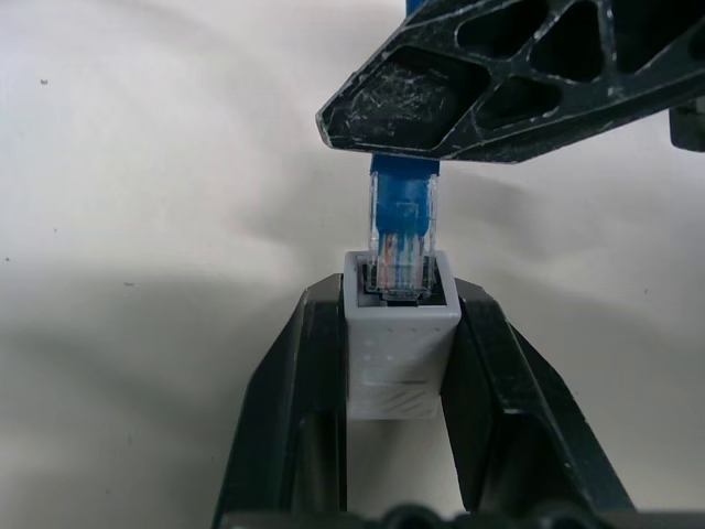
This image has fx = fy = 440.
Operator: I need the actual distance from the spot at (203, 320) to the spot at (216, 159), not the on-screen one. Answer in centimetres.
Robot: ~5.6 centimetres
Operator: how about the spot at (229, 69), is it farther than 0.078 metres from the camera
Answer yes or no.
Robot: yes
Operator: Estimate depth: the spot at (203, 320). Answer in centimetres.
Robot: ~10.7 centimetres
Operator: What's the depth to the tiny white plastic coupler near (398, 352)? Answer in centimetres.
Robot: ~8.0 centimetres
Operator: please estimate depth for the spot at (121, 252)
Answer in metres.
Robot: ~0.116 metres
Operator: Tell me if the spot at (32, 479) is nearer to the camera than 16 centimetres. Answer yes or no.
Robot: yes
